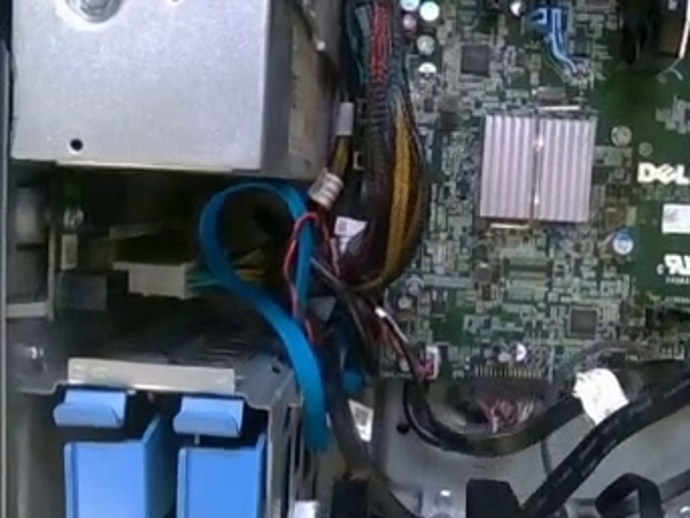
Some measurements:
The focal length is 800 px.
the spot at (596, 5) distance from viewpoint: 32 centimeters.
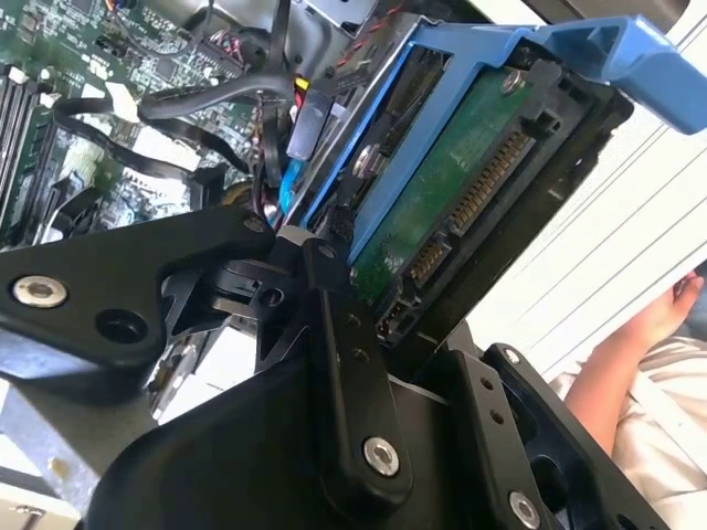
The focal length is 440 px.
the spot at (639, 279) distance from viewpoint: 42 centimeters.
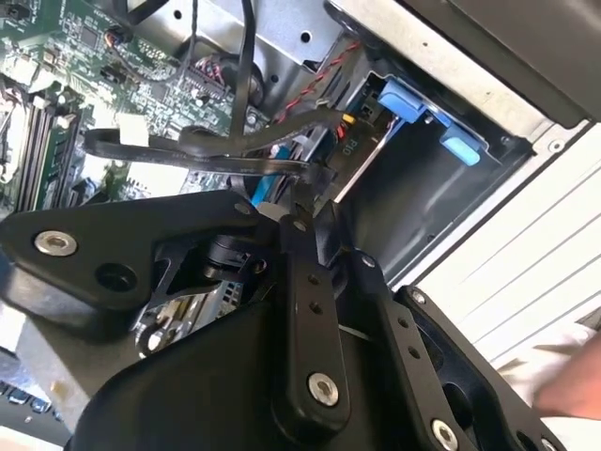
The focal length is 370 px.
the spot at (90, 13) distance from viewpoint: 26 centimeters.
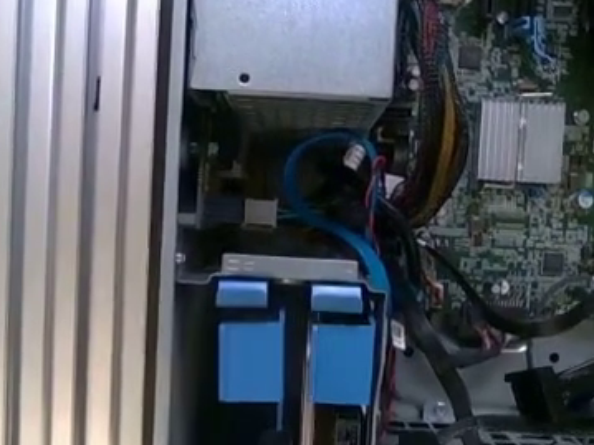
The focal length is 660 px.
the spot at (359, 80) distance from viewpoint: 20 centimeters.
